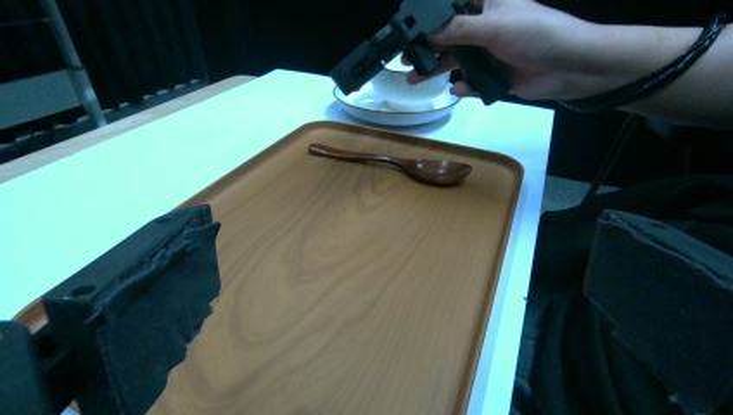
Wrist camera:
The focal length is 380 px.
Estimate, in the real 3D scene, the distance from the spot at pixel (284, 182) to the spot at pixel (410, 194). [mm] 127 millimeters
Where in the image can you see the spoon? Write "None" for anything that's not in the picture. (398, 163)
Report the point-to-point distance between the spot at pixel (360, 236) and the spot at pixel (201, 139). [mm] 279 millimeters
